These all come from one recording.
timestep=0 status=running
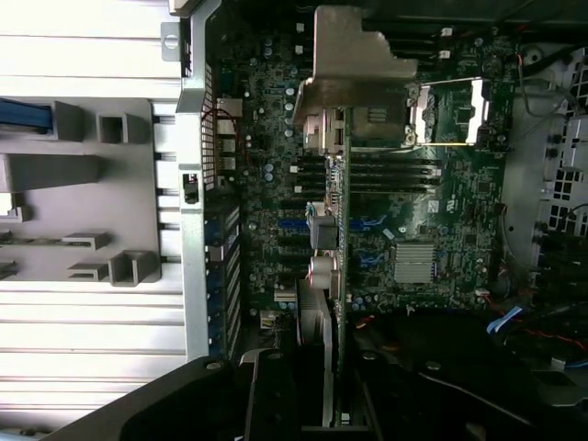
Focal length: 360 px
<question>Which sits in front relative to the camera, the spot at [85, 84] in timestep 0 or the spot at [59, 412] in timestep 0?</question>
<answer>the spot at [85, 84] in timestep 0</answer>
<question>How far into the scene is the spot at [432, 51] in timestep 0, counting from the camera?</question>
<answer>0.360 meters</answer>
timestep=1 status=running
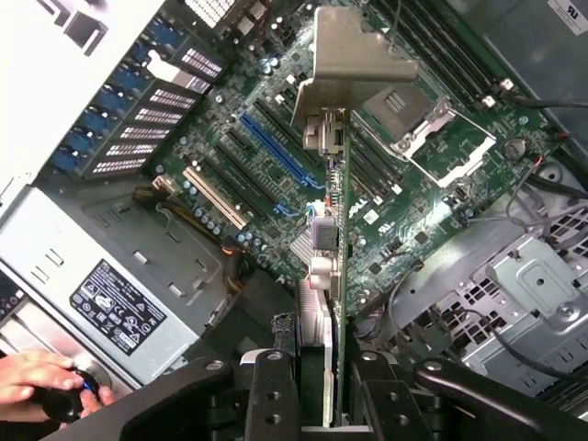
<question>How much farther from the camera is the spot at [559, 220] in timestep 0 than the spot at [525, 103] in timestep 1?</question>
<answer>0.082 meters</answer>
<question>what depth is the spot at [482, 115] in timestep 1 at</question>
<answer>0.348 meters</answer>
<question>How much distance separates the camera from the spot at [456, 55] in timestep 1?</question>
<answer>0.337 meters</answer>
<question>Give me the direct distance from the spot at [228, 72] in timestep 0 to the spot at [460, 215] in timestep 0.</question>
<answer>0.291 meters</answer>
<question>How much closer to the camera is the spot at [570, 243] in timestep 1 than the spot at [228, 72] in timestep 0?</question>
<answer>0.069 meters</answer>
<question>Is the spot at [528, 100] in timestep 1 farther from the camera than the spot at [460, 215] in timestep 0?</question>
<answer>nope</answer>
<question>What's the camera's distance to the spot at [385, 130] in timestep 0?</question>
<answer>0.377 meters</answer>
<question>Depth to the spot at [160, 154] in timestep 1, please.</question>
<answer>0.391 meters</answer>
